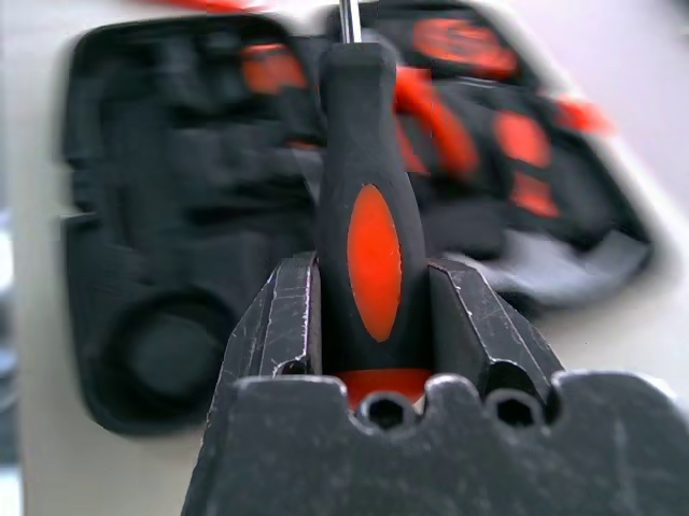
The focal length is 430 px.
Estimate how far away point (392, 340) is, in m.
0.079
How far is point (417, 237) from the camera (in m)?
0.085
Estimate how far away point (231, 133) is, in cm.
23.6
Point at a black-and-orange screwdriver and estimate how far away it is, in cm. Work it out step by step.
Location: (370, 231)
Opposite edges: (319, 205), (414, 198)
Size in pixels = sqrt((414 - 319)**2 + (205 - 198)**2) = 95 px
Actual size ~ 2.0 cm
Depth = focal length * actual size / size in pixels = 430 * 2.0 / 95 = 9.1 cm
